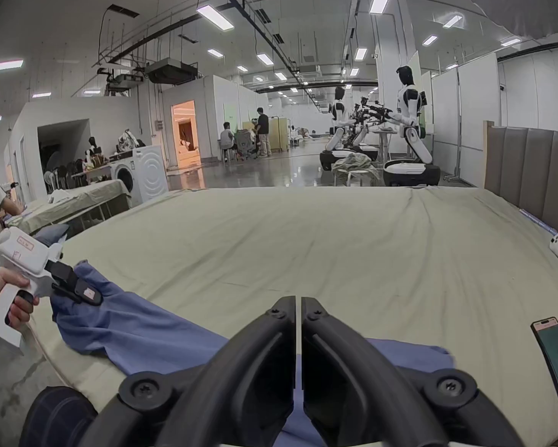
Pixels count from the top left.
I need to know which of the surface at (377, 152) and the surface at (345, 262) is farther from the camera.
The surface at (377, 152).
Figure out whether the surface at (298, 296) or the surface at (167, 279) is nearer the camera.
The surface at (298, 296).
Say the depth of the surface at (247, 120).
Around 7.70 m.
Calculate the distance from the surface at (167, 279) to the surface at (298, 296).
Around 0.30 m.
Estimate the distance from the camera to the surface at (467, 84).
Around 1.80 m.
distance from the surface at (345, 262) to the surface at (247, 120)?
Around 8.39 m.
